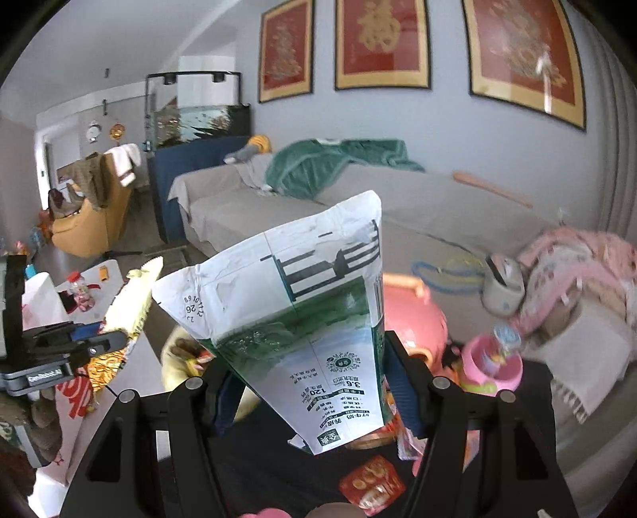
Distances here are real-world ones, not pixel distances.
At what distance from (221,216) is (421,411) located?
1442mm

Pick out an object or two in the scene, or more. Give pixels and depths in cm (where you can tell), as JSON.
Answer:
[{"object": "crumpled green-and-white milk pouch", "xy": [302, 310], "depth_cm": 7.5}, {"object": "pink bucket", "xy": [494, 362], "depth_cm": 28.5}, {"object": "red packet", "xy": [372, 483]}, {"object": "bag", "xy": [174, 370], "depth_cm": 34.8}]

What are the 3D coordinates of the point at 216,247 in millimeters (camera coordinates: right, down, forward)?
(-618, -141, 1415)

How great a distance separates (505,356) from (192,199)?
192.1 centimetres

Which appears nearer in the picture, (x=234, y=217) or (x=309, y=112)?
(x=234, y=217)

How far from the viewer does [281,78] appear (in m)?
1.576

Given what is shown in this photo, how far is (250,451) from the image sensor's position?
269mm

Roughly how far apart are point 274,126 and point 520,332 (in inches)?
87.03

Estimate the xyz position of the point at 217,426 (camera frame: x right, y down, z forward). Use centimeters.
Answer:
(-3.3, 5.3, 6.6)

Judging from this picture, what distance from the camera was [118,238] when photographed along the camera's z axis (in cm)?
157.4

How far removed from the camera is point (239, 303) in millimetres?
70

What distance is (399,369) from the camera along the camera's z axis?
0.293 ft

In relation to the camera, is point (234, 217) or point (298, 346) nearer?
point (298, 346)

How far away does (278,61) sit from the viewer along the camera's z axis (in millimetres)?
1509

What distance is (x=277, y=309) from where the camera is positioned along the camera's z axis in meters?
0.072

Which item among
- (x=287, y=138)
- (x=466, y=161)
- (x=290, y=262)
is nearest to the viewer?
(x=290, y=262)

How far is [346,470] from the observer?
248mm

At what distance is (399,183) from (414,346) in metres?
1.066
